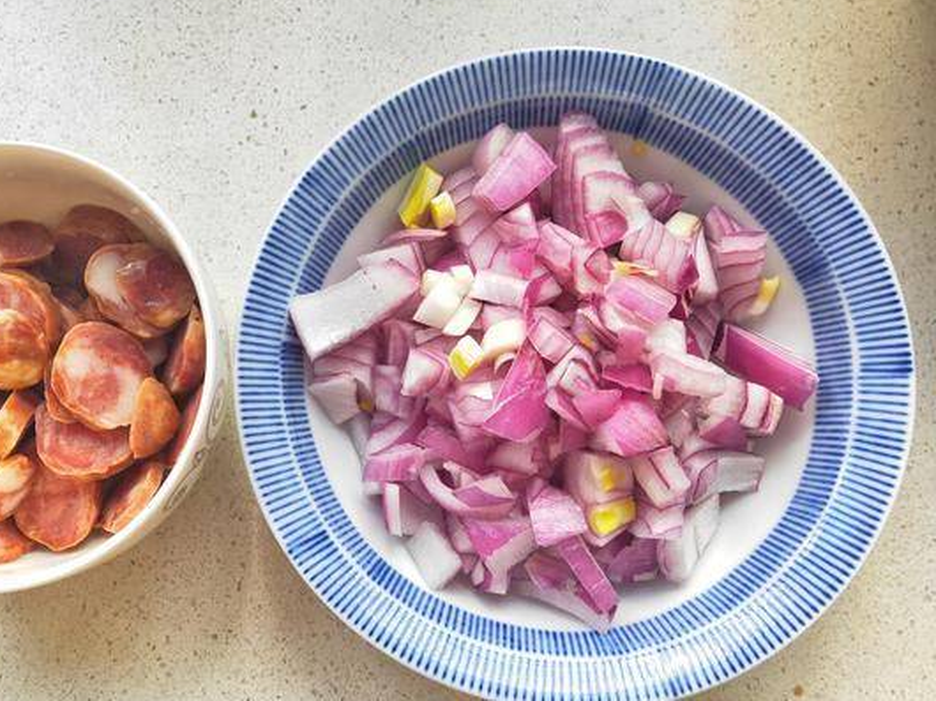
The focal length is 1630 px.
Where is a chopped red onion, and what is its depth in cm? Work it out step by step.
Pixel: (555, 375)
Edges: (329, 417), (770, 301)
Size in the image = √((770 − 329)² + (417 − 301)²) = 456 px
Real size ≈ 13.5 cm
Depth = focal length × real size / size in the image = 1630 × 13.5 / 456 = 48.3 cm
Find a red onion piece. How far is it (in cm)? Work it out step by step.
Pixel: (767, 364)
Edges: (721, 336), (813, 392)
Size in the image = √((813 − 721)² + (392 − 336)²) = 108 px
Real size ≈ 3.2 cm
Depth = focal length × real size / size in the image = 1630 × 3.2 / 108 = 48.3 cm
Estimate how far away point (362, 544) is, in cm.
48.8
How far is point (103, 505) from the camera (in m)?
0.48
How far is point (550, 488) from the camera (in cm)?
48.3
